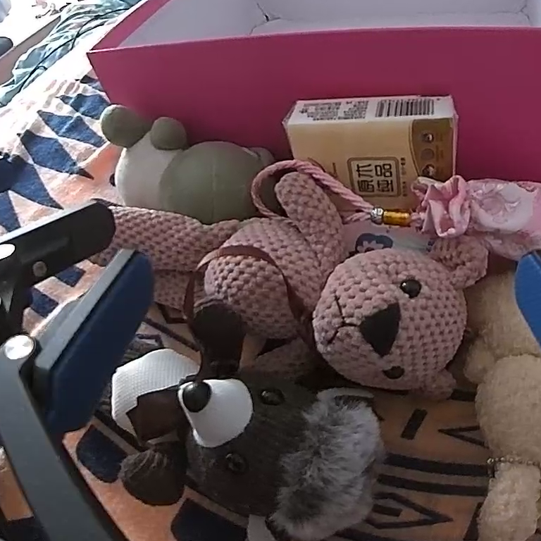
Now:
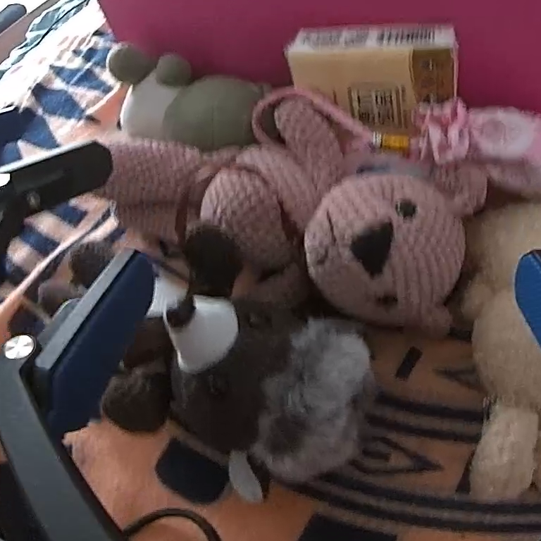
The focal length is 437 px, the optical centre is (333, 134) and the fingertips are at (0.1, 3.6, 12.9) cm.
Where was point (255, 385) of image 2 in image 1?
[273, 461]
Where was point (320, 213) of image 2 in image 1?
[328, 295]
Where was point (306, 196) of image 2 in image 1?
[310, 271]
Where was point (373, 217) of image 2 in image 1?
[380, 297]
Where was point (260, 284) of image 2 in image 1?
[267, 355]
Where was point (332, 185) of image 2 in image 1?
[336, 263]
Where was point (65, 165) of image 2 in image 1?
[67, 230]
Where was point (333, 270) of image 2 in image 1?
[342, 348]
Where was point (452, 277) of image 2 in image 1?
[455, 346]
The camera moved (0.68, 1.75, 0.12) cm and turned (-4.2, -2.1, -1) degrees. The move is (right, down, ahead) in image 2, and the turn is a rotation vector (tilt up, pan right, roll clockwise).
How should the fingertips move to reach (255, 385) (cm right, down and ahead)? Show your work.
Same point in image 1: (273, 461)
Lens distortion: too large to triangulate
Depth ≈ 11.0 cm
Right of the camera ≈ -2.2 cm
Down from the camera ≈ 7.3 cm
Offset = (right, down, depth) - fingertips = (-2.2, 7.3, 11.0) - (0.1, 3.6, 12.9) = (-2.3, 3.7, -1.9) cm
If I closed now, would that point be between the fingertips? no
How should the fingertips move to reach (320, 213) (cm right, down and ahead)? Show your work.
Same point in image 1: (328, 295)
Lens distortion: too large to triangulate
Depth ≈ 14.4 cm
Right of the camera = (x - centre x) * depth / focal length = (320 - 333) * 14.4 / 437 = -0.4 cm
Down from the camera = (y - centre y) * depth / focal length = (213 - 134) * 14.4 / 437 = 2.6 cm
Offset = (right, down, depth) - fingertips = (-0.4, 2.6, 14.4) - (0.1, 3.6, 12.9) = (-0.5, -1.0, 1.5) cm
If I closed now, would that point be between the fingertips? no
